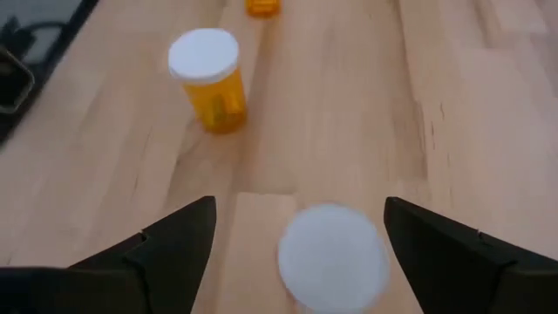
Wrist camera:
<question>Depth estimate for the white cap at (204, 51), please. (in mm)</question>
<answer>173</answer>
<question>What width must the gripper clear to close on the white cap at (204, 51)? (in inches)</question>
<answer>1.6</answer>
